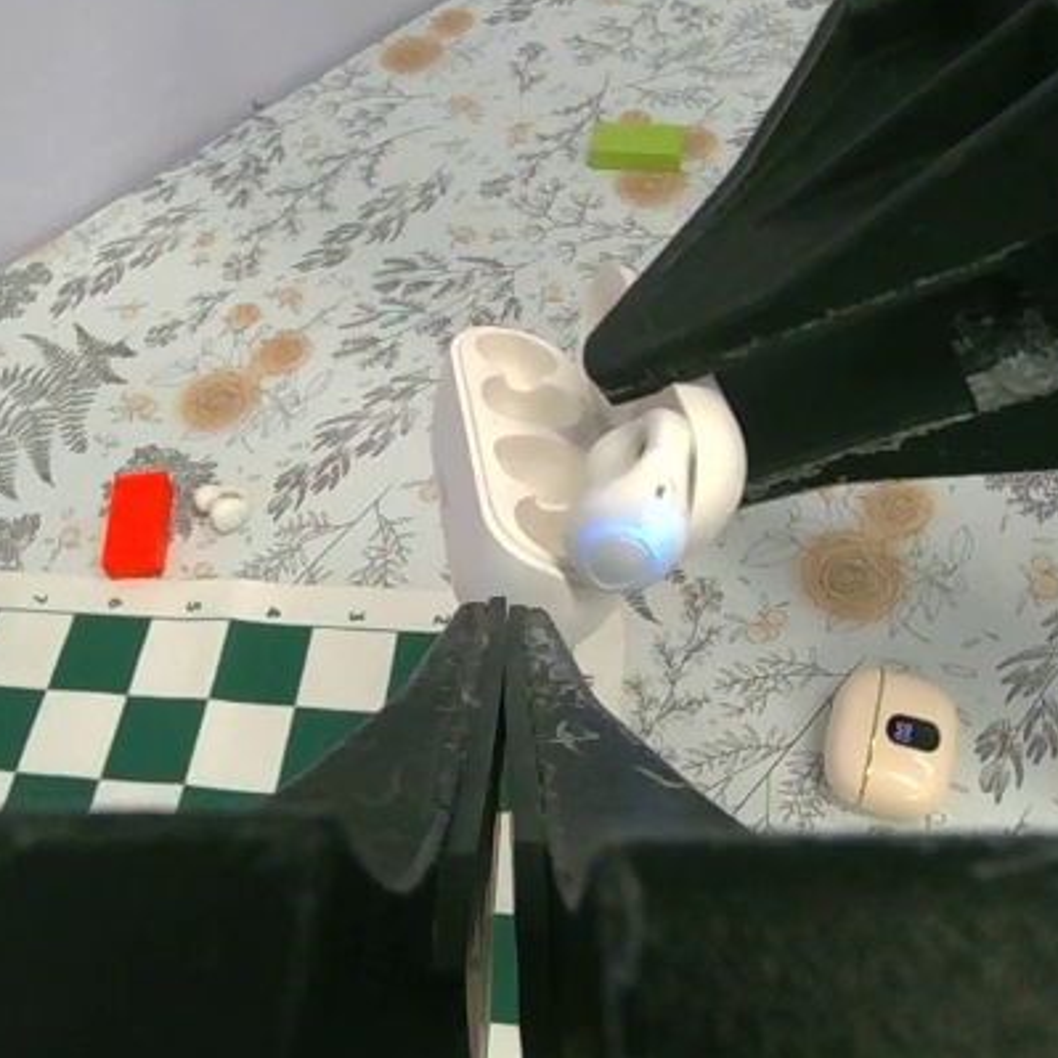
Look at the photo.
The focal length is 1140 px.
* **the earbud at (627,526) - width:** 13 mm
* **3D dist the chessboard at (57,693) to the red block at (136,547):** 71 mm
